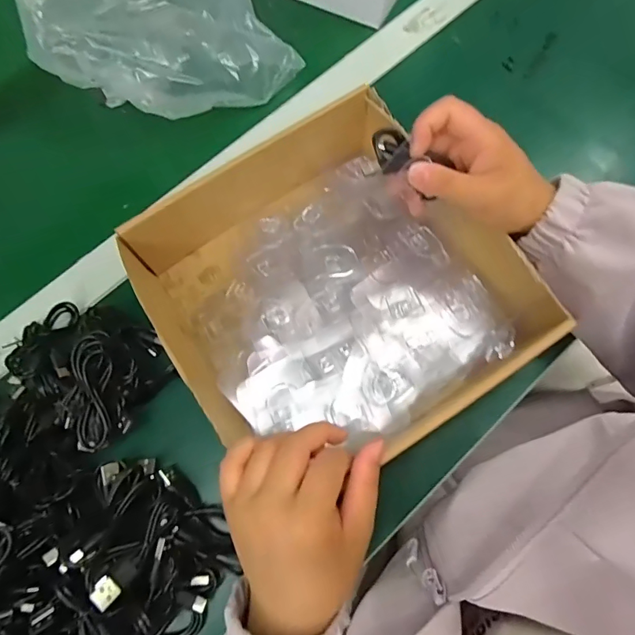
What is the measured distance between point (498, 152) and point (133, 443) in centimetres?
32.9

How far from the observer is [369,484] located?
0.844ft

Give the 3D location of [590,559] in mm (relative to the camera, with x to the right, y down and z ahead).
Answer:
(96, 85, 159)

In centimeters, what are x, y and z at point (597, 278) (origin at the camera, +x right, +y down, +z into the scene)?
(18.7, -2.6, 30.2)

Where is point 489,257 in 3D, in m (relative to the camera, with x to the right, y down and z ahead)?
(0.135, -0.047, 0.354)

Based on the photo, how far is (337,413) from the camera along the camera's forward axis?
0.33m

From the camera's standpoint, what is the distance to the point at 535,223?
310 millimetres

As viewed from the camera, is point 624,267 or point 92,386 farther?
point 92,386

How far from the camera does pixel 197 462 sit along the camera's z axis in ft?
1.20

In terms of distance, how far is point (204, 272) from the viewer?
394 mm

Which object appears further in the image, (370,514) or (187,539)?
(187,539)

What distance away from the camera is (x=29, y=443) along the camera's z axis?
33.7cm

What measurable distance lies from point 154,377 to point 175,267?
0.328 ft

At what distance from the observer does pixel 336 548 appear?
0.805ft

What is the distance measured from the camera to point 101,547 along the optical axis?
28.4cm

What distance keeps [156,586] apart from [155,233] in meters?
0.25

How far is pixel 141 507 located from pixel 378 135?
1.000 feet

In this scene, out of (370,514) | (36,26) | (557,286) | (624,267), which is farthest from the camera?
(36,26)

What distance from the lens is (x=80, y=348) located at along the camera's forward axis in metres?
0.33

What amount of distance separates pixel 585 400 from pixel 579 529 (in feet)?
1.05

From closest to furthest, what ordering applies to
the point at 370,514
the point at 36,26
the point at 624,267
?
the point at 370,514, the point at 624,267, the point at 36,26

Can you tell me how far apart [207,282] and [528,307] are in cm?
26.2

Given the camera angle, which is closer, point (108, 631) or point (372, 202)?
point (108, 631)
